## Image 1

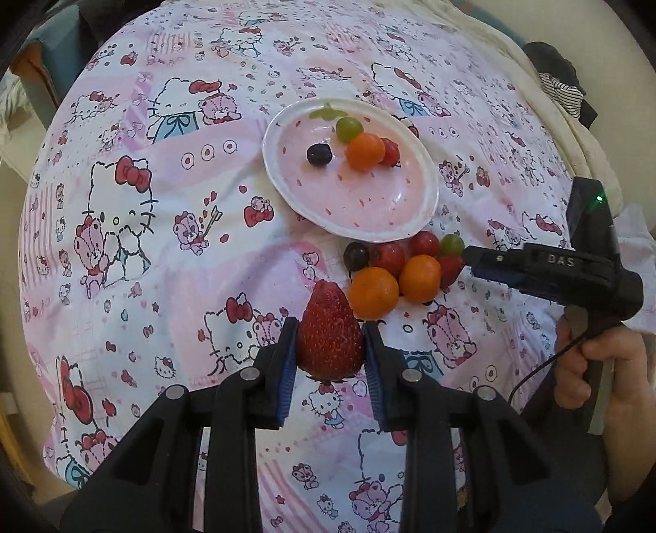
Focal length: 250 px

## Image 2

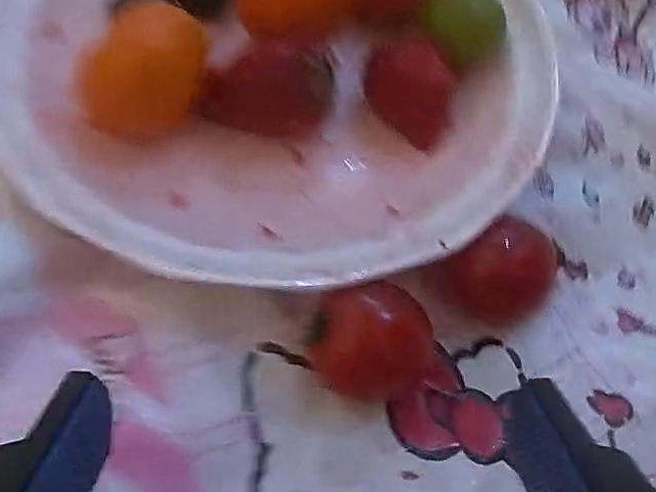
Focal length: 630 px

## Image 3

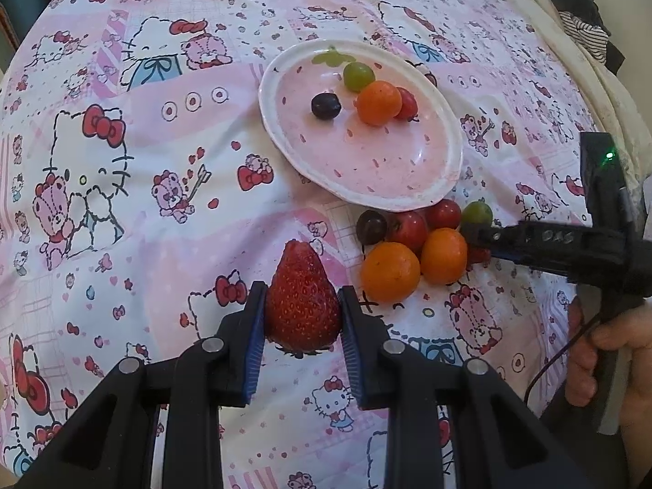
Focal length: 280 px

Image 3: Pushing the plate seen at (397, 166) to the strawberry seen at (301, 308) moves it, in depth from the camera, closer
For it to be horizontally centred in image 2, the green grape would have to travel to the left.
